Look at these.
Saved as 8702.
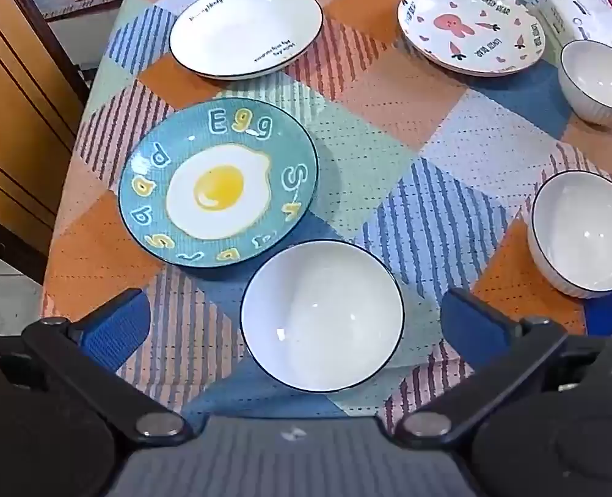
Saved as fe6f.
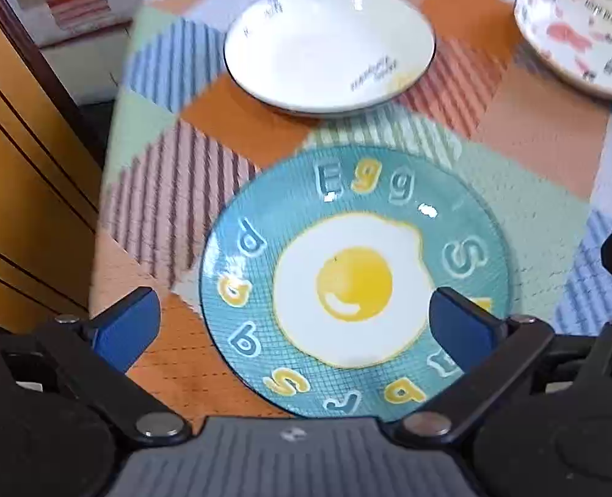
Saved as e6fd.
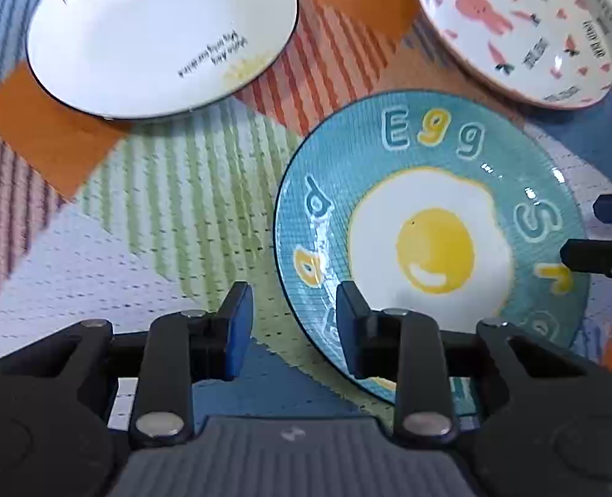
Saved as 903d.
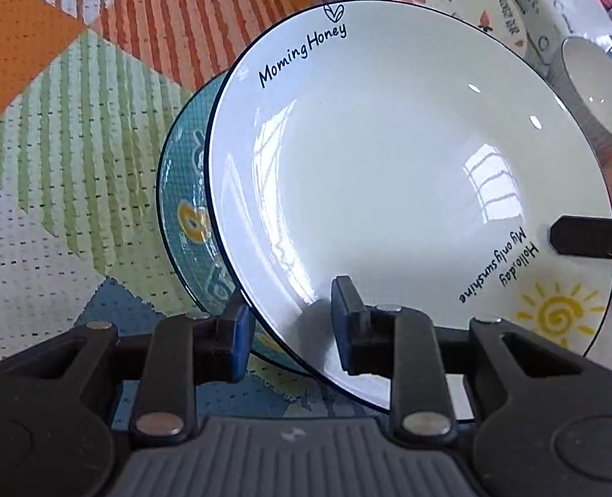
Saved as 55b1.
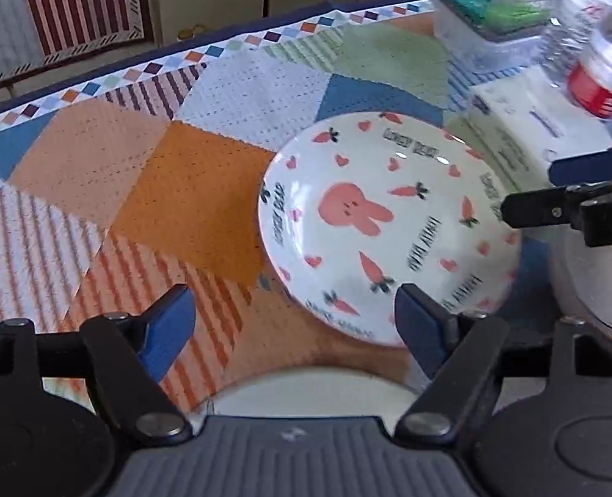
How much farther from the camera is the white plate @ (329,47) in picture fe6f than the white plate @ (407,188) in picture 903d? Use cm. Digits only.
24.2

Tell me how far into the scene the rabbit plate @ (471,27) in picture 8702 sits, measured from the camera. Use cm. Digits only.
53.0

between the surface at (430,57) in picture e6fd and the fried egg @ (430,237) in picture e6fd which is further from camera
surface at (430,57) in picture e6fd

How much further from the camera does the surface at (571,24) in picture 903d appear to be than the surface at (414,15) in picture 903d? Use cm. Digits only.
15.7

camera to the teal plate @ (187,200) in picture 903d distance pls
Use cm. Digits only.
21.1

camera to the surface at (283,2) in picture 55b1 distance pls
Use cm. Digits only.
122.4

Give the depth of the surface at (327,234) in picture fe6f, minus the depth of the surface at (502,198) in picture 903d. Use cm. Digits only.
12.3

